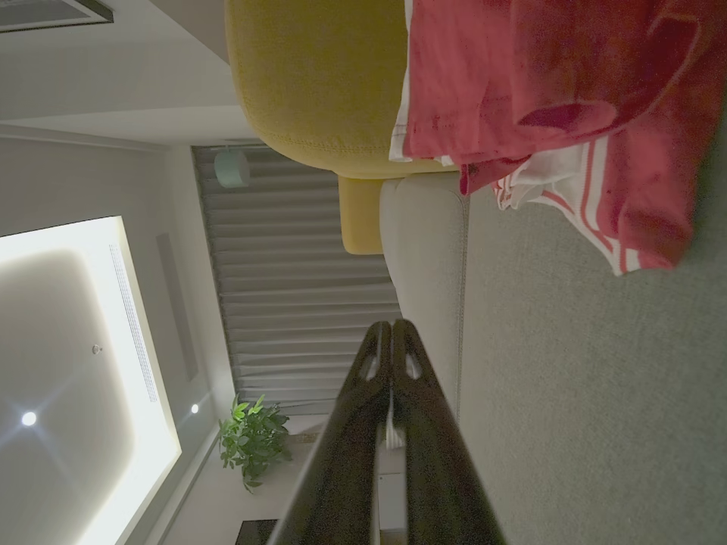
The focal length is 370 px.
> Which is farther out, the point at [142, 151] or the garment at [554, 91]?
the point at [142, 151]
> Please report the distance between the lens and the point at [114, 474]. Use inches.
approx. 106.7in
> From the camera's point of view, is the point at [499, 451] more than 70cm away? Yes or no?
no
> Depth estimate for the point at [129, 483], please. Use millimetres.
approx. 2847mm
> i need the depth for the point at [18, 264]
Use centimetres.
approx. 215.7cm
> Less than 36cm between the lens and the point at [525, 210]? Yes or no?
yes
